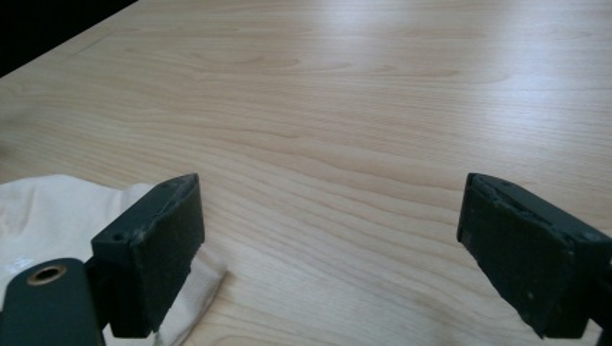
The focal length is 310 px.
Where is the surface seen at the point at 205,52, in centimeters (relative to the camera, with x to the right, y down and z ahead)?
(-11.0, -13.2, 34.4)

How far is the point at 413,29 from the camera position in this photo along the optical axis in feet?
0.943

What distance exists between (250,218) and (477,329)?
0.385ft

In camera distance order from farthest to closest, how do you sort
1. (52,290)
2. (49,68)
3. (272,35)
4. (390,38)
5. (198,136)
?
(49,68) → (272,35) → (390,38) → (198,136) → (52,290)

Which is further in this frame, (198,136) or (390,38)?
(390,38)

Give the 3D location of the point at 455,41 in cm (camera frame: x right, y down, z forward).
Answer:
(12.5, -10.9, 25.9)

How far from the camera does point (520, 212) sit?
0.071 m

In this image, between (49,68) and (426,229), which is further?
(49,68)

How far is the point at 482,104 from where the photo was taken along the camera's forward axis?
201 mm

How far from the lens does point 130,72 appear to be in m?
0.349

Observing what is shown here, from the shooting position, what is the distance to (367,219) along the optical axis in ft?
0.527

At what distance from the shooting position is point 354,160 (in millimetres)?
190

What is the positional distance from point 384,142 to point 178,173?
0.457 feet

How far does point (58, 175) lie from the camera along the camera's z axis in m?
0.241

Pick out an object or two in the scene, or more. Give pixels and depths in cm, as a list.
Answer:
- sock [64,209]: 21.2 cm

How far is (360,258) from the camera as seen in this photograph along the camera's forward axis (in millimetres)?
148

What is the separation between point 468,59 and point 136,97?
29.8 cm

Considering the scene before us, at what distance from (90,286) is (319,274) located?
0.333 feet
